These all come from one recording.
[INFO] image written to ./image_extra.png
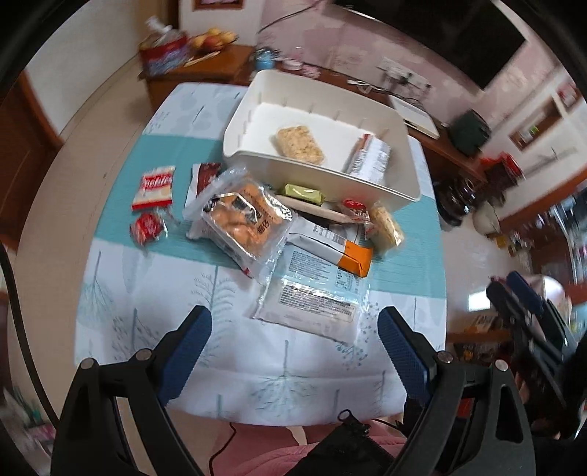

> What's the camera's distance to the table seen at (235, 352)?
The camera is separated from the table seen at (235, 352) by 10.6 inches.
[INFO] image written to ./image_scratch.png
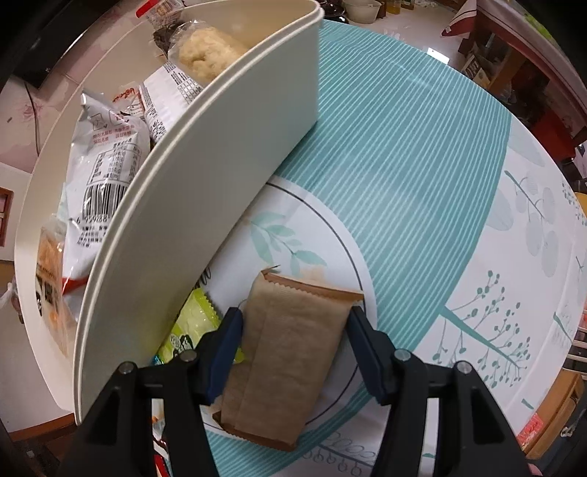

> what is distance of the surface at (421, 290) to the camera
The camera sees the surface at (421, 290) at a depth of 5.2 inches.
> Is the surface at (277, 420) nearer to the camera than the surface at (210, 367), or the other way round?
Of the surface at (210, 367) and the surface at (277, 420), nearest the camera position is the surface at (210, 367).
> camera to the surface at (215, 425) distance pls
In camera coordinates, the surface at (215, 425) has a depth of 5.7 inches.
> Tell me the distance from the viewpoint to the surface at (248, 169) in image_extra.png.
The surface at (248, 169) in image_extra.png lies at roughly 11.9 inches from the camera.
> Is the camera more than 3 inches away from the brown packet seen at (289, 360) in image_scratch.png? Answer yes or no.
yes
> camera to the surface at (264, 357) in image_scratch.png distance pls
The camera sees the surface at (264, 357) in image_scratch.png at a depth of 4.9 inches.
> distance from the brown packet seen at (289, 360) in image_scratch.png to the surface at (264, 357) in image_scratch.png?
The distance from the brown packet seen at (289, 360) in image_scratch.png to the surface at (264, 357) in image_scratch.png is 0.6 inches.
